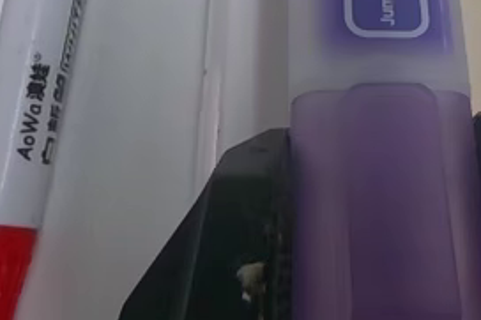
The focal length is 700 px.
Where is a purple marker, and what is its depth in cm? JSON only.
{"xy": [393, 287], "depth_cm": 8.1}
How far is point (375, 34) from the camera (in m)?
0.096
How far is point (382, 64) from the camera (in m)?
0.095
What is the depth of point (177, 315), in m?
0.062
